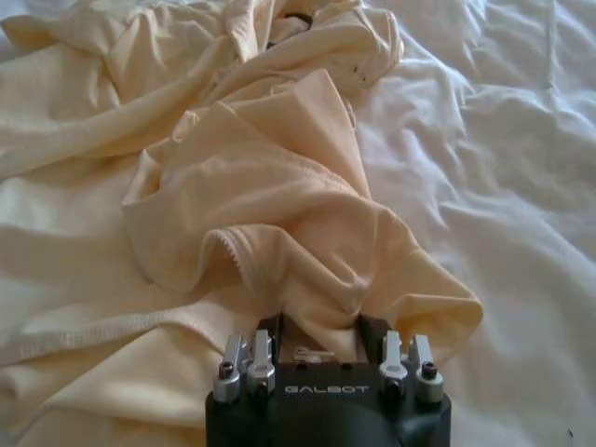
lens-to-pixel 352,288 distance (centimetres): 20
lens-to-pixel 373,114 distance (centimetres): 33
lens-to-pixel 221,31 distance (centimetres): 43
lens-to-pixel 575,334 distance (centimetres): 19
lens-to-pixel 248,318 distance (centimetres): 21
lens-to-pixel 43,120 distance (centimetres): 34
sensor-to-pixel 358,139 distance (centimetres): 31
